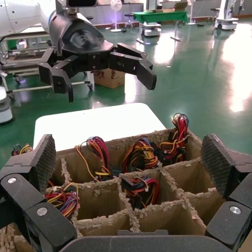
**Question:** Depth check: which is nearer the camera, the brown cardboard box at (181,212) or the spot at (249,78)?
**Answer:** the brown cardboard box at (181,212)

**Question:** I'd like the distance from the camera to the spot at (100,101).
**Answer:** around 9.0 feet

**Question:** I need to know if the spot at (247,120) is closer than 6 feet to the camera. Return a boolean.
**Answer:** false

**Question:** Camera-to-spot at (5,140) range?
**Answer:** around 6.9 feet

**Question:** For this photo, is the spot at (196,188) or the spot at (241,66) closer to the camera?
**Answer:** the spot at (196,188)

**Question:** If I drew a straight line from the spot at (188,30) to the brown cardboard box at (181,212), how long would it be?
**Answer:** around 20.5 feet

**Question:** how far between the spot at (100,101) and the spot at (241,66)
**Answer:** around 7.8 feet

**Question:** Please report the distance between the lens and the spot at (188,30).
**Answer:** around 19.4 feet

